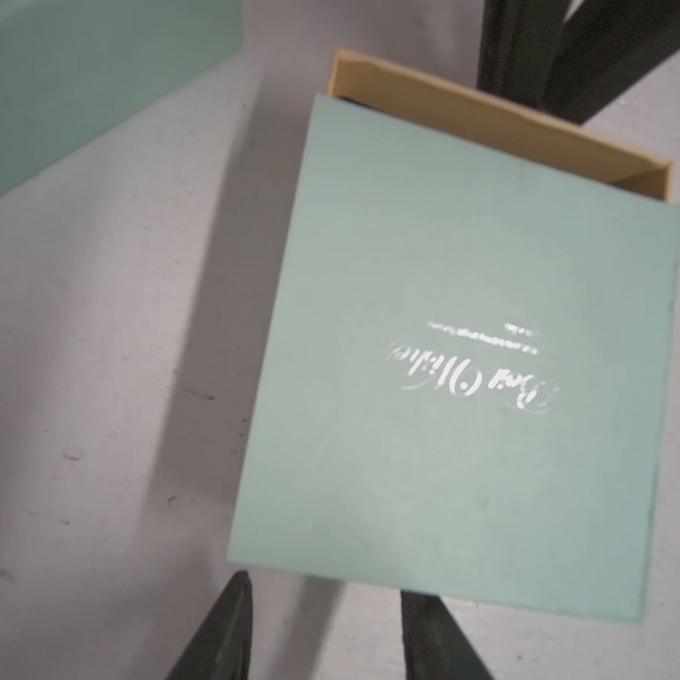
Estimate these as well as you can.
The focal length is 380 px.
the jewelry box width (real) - 9.7cm
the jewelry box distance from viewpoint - 8.5cm
